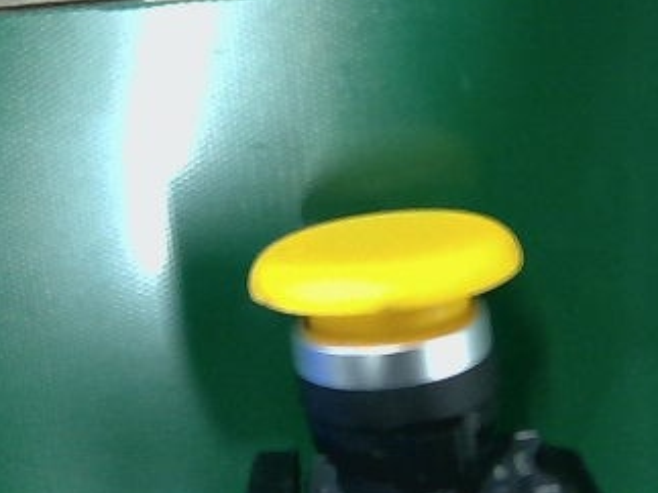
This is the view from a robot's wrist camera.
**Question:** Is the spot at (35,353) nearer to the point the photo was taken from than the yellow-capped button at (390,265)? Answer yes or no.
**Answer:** no

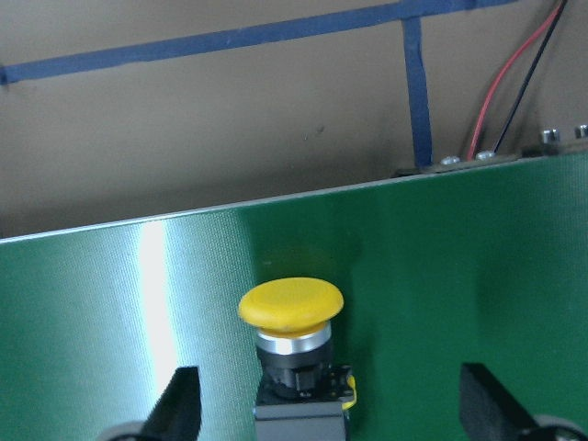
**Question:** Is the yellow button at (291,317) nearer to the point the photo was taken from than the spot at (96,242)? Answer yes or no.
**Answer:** yes

